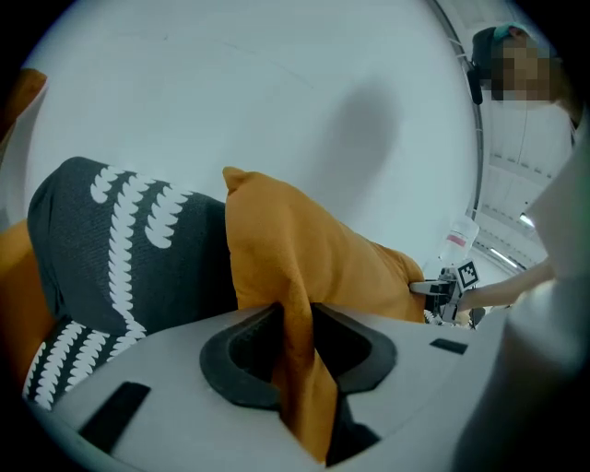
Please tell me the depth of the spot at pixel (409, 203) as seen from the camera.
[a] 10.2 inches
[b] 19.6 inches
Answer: [b] 19.6 inches
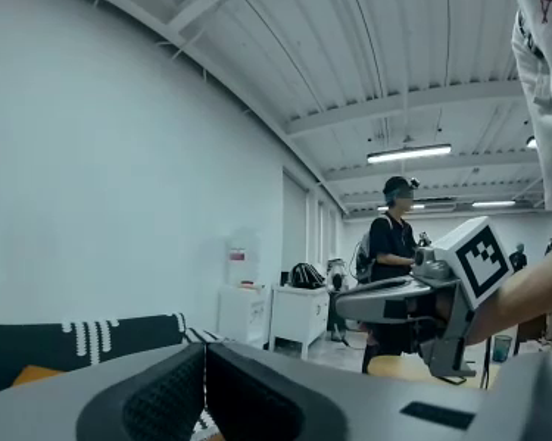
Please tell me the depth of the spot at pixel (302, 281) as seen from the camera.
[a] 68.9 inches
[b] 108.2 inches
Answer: [b] 108.2 inches
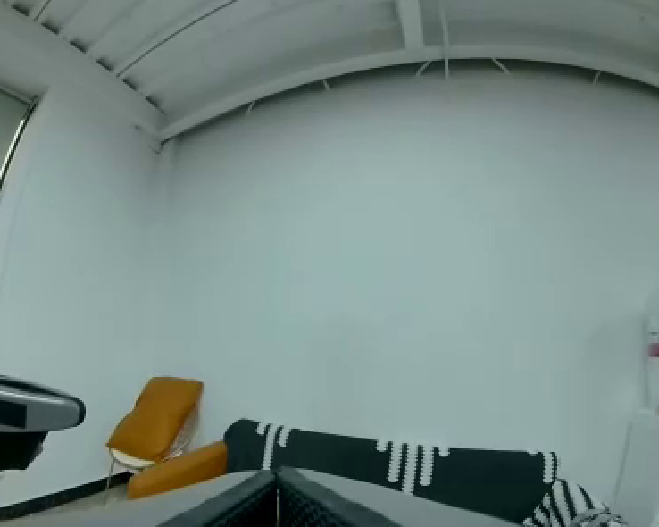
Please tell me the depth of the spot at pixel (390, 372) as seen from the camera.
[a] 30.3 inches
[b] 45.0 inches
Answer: [b] 45.0 inches
